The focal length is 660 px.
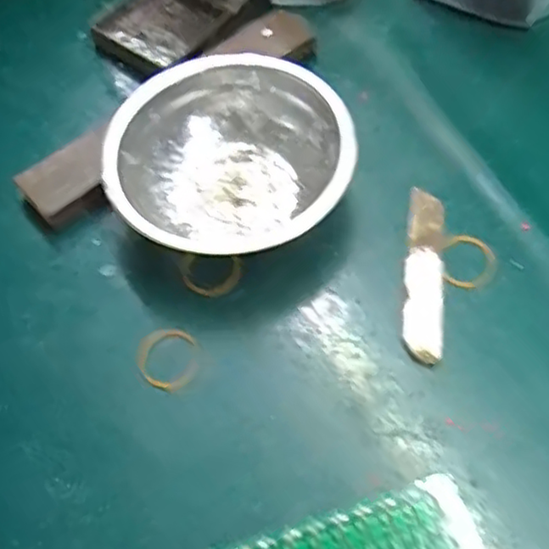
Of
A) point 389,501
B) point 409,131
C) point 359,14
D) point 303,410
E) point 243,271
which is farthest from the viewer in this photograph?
point 359,14

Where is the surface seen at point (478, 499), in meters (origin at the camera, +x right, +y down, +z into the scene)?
(0.092, 0.101, 0.289)

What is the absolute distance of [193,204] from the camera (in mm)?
381

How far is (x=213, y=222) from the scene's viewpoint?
373 millimetres

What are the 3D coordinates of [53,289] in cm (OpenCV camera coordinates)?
(-11.9, 0.9, 35.9)

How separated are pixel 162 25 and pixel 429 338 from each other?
28.5cm

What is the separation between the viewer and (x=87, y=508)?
0.300 meters

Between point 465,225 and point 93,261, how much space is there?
20.3 cm

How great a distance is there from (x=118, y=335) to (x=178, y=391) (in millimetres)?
45

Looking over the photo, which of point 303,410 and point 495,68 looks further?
point 495,68

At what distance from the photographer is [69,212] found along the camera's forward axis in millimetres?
373

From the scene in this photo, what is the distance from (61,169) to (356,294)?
176mm

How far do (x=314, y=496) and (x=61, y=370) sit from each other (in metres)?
0.143

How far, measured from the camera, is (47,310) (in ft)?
1.162

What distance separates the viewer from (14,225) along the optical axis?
1.274 ft

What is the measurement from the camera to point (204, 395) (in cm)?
32.5

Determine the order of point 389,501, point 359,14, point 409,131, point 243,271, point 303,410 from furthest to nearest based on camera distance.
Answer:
point 359,14 > point 409,131 > point 243,271 > point 303,410 > point 389,501

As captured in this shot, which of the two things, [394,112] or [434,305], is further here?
[394,112]

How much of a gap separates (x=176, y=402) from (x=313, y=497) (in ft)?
0.271

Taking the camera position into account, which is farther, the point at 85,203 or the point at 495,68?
the point at 495,68

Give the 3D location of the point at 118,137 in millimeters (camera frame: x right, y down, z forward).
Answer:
(-84, -73, 362)

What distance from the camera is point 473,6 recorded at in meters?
0.420

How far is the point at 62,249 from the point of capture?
1.217 ft
